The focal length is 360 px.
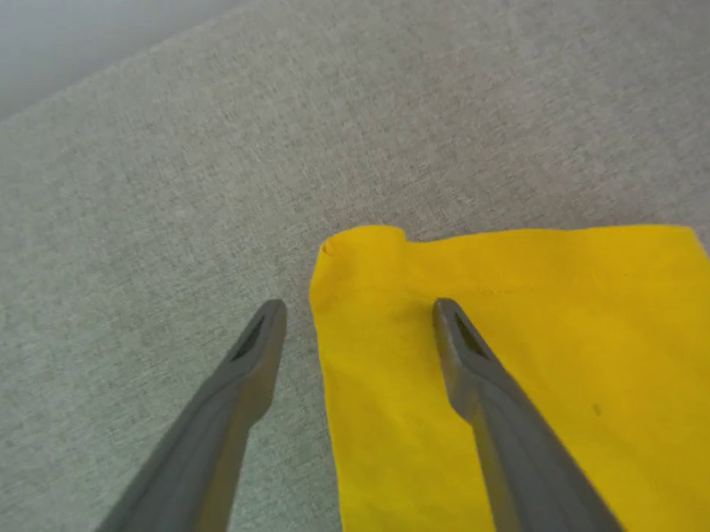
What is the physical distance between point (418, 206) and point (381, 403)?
6.7 centimetres

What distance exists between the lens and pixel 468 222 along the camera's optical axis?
0.128 meters

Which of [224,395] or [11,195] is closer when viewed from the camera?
[224,395]

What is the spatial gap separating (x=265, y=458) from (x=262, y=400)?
4.9cm

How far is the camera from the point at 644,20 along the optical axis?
138mm

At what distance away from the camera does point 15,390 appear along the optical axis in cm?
12.6

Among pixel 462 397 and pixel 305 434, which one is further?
pixel 305 434

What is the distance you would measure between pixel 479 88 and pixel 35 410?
0.637ft

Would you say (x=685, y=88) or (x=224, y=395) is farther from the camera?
(x=685, y=88)

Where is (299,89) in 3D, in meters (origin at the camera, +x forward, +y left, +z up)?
(0.137, 0.021, 0.067)

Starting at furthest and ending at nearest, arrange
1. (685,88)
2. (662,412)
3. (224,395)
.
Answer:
(685,88) → (662,412) → (224,395)

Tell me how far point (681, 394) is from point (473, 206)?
9.2 cm

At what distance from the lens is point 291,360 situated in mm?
124

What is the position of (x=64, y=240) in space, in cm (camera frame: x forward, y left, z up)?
(13.3, 10.4, 0.9)

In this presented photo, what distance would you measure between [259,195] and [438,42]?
92mm

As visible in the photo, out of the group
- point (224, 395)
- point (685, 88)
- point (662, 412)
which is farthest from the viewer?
point (685, 88)

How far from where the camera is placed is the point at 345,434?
0.116 meters

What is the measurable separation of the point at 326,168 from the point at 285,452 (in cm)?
9.7

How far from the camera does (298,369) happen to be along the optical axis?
124 millimetres

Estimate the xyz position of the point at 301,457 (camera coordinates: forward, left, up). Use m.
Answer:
(0.119, 0.017, -0.061)

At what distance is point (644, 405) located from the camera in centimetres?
11.2

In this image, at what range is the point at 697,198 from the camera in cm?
12.7

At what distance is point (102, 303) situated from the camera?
0.129 meters
